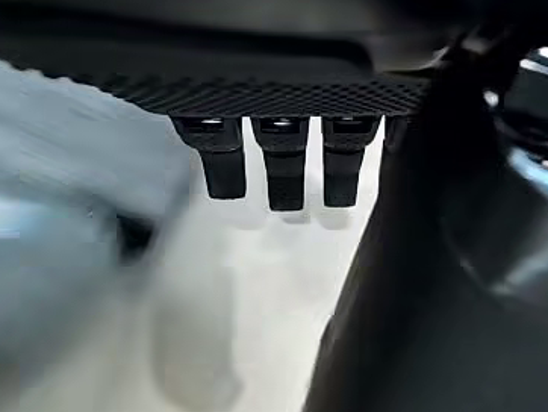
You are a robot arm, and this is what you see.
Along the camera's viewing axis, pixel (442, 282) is 61 millimeters out.
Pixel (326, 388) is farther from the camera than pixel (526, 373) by 31 millimeters.
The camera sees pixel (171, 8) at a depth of 60 millimeters.
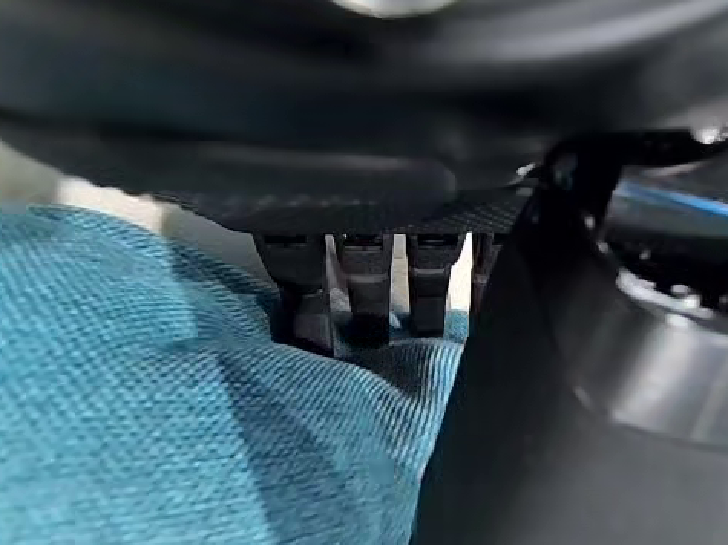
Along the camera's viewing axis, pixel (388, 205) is 77 millimeters out.
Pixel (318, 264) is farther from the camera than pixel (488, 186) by 51 millimeters.
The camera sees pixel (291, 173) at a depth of 68 millimeters.
